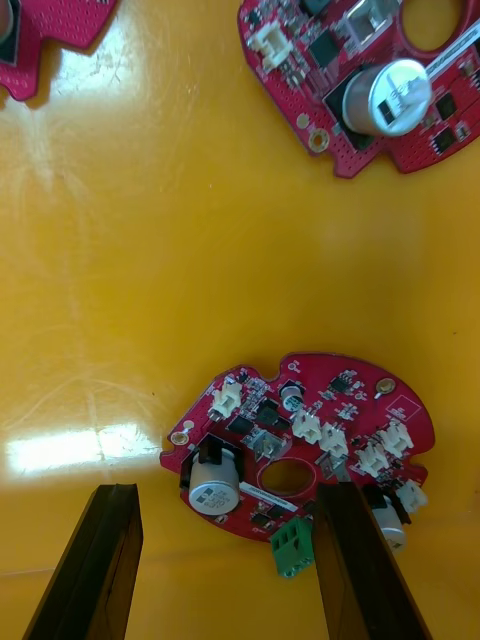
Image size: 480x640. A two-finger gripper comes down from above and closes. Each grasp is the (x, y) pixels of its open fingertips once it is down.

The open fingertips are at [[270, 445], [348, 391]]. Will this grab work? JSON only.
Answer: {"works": true}

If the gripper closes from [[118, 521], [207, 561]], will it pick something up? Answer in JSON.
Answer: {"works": false, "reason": "misses"}

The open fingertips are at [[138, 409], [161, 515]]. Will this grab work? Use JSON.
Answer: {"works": false, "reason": "misses"}

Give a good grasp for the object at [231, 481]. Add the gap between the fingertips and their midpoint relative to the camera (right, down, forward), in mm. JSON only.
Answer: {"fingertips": [[159, 449], [255, 499]], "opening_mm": 40, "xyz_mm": [-7, 56, 133]}

